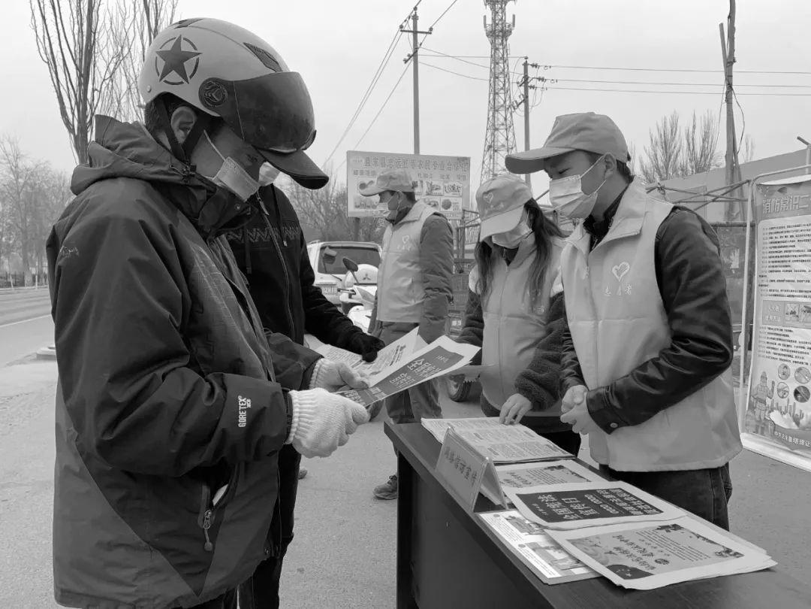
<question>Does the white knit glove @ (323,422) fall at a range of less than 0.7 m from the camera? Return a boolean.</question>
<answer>False</answer>
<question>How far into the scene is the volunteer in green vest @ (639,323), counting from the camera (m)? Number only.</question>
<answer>1.77</answer>
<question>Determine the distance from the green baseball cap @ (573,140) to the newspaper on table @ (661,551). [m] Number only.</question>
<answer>1.01</answer>
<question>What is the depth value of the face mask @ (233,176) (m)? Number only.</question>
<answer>1.48</answer>
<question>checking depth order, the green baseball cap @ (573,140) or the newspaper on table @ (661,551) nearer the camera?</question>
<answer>newspaper on table</answer>
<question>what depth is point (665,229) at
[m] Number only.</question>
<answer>1.76</answer>
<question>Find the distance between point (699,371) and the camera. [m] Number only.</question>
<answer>1.68</answer>
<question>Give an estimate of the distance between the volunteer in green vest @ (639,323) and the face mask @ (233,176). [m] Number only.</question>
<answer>0.91</answer>
